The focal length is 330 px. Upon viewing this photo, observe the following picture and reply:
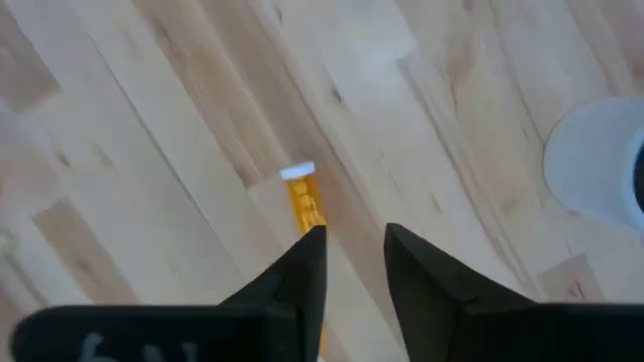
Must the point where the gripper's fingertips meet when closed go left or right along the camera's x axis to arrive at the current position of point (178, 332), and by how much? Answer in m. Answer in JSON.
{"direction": "left", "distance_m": 0.027}

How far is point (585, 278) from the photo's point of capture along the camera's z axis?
27.2cm

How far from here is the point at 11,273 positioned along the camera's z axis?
289mm

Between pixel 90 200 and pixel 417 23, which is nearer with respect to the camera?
pixel 417 23

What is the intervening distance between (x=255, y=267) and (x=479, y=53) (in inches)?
9.85

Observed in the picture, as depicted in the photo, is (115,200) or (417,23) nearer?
(417,23)

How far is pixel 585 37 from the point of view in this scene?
245 millimetres

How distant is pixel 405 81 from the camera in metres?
0.25

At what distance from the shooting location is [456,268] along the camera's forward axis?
0.07 metres

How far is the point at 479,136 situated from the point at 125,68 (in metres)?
0.29

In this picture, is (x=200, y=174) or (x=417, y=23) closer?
(x=417, y=23)

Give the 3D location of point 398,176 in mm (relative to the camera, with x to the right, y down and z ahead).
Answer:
(59, -5, 266)

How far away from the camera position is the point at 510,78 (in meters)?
0.25

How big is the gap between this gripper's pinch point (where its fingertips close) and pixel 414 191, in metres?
0.17

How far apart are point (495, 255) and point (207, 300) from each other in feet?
0.82

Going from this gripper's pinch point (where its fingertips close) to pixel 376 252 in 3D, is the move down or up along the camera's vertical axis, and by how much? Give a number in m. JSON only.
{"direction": "down", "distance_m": 0.041}

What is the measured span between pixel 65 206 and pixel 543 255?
1.338 feet

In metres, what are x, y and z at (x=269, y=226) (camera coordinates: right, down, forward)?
(-0.048, 0.037, 0.276)

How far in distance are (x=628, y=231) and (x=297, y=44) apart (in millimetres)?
307

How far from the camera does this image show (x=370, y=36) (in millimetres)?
250

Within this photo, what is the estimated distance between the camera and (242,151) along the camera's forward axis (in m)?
0.27

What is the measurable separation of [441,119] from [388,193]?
0.07 meters

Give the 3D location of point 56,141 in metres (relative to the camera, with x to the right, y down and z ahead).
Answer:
(-0.225, -0.034, 0.270)

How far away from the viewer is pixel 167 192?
274 mm

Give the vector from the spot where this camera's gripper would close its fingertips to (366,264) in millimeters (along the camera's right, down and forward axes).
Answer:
(24, 52, 168)
